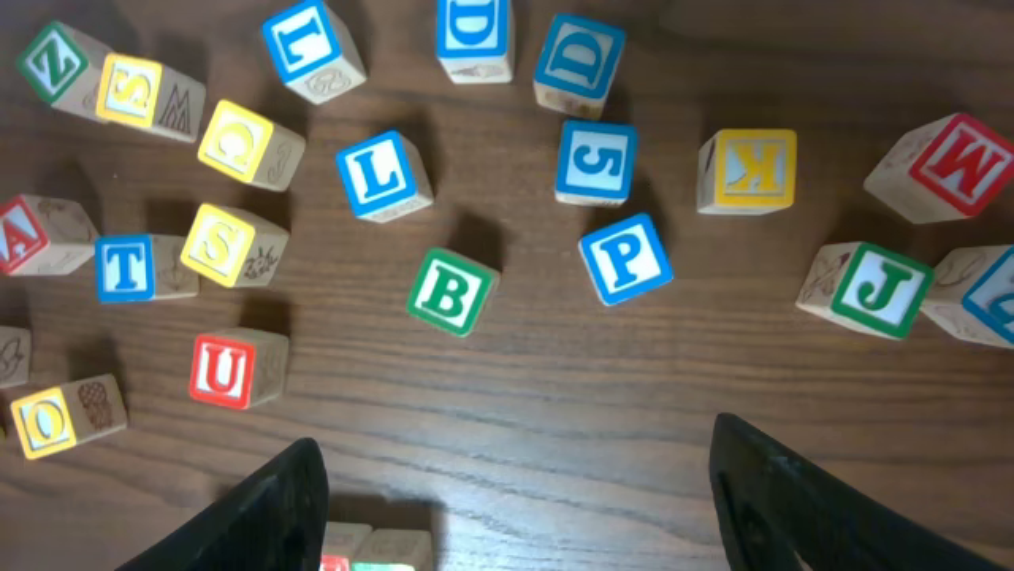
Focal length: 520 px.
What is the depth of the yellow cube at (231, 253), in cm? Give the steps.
True size ~ 3.4 cm
Edges: (219, 282), (248, 213)
Size in pixels = sqrt((248 - 219)**2 + (282 - 213)**2) = 75 px
Distance = focal length * true size / size in pixels = 520 * 3.4 / 75 = 23.6 cm
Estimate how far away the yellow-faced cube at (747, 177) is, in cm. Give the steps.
True size ~ 3.2 cm
Edges: (747, 130), (747, 213)
Size in pixels = 213 - 130 = 83 px
Distance = focal length * true size / size in pixels = 520 * 3.2 / 83 = 20.0 cm
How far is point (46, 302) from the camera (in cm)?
27.9
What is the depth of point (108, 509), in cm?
27.7
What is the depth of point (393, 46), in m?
0.250
